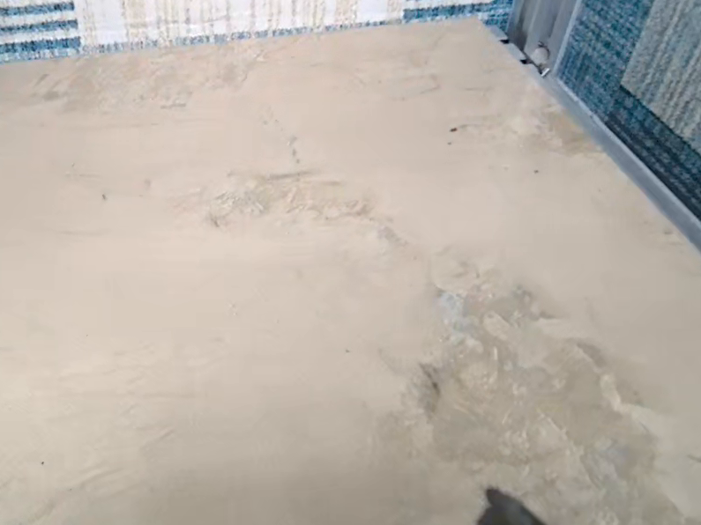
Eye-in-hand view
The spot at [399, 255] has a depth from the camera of 295 mm.
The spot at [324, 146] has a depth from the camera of 346 mm.
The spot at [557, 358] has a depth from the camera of 268 mm.
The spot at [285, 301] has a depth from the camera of 267 mm.
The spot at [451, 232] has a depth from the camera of 311 mm.
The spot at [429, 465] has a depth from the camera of 228 mm.
